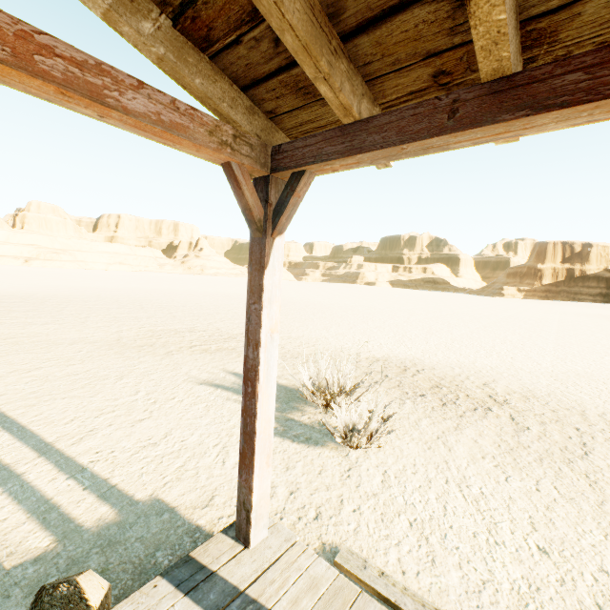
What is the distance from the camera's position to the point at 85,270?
70.2 metres

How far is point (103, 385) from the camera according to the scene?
6.03m

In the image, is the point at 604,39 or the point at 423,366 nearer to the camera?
the point at 604,39

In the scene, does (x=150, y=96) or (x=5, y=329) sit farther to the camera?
(x=5, y=329)

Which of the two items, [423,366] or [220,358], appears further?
[423,366]

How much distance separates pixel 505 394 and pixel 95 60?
8.63 meters

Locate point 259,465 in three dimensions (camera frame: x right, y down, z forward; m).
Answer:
(-0.32, 1.15, 2.19)

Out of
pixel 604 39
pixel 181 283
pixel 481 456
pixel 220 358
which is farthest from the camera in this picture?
pixel 181 283

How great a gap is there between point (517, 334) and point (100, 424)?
63.6ft

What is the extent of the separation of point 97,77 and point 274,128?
3.42ft

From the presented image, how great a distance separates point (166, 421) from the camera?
479 centimetres

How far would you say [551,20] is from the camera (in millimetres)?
1102

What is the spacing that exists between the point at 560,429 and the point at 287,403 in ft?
16.2

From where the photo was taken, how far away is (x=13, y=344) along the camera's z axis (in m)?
8.41

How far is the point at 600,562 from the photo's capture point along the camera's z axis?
2785 millimetres

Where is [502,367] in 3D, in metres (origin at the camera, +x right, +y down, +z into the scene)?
(6.18, 1.95, 9.52)

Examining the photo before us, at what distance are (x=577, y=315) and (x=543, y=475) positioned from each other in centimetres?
4324

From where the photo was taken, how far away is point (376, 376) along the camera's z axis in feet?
25.6

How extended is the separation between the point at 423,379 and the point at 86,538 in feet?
23.2

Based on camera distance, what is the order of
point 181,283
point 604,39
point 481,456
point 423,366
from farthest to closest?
point 181,283, point 423,366, point 481,456, point 604,39

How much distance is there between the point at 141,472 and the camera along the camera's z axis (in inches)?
141

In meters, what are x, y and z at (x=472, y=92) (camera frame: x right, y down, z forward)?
(0.67, -0.85, 1.23)

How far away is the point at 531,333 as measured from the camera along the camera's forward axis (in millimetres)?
17781
